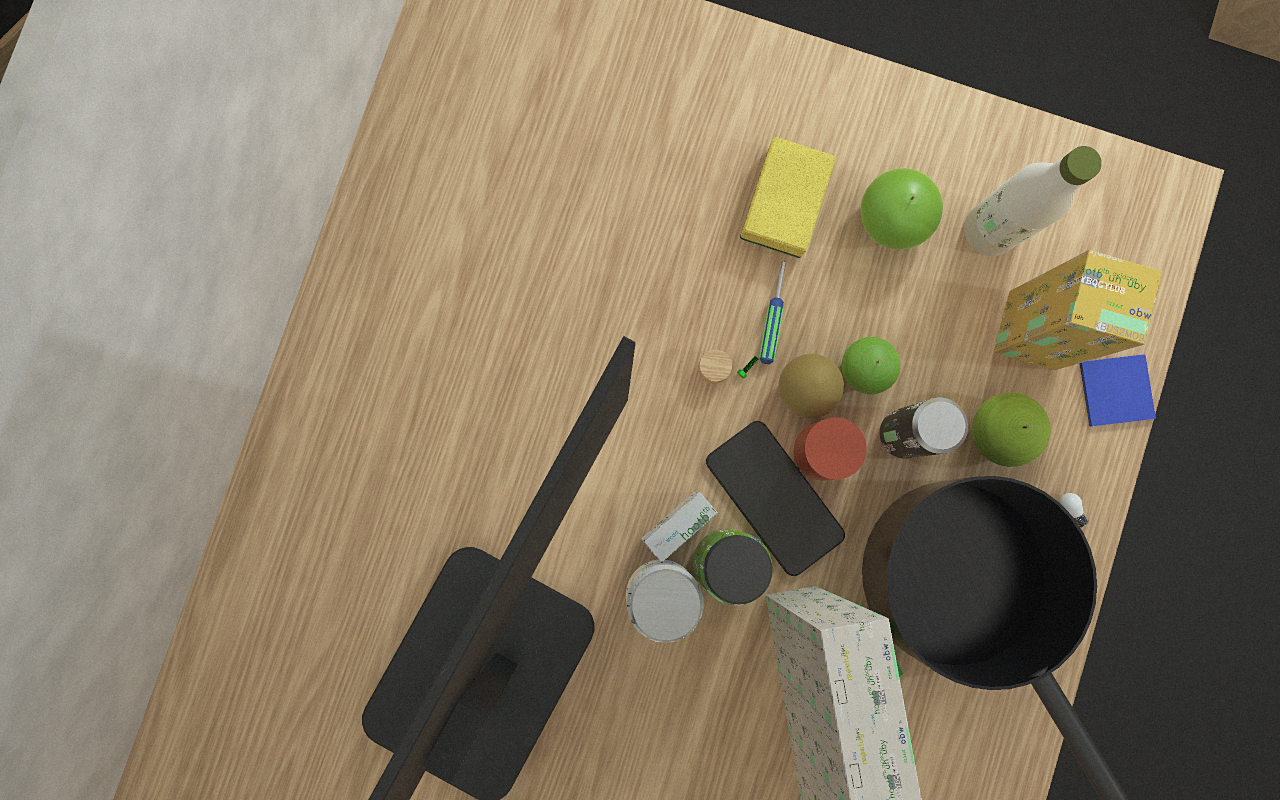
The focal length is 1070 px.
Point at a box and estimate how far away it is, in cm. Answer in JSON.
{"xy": [679, 526], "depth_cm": 104.4}
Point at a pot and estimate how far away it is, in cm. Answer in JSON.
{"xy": [989, 592], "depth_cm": 112.3}
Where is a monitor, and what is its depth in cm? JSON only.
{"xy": [522, 647], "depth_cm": 110.1}
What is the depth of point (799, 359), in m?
1.09
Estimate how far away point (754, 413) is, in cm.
113.8
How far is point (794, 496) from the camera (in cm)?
112.3
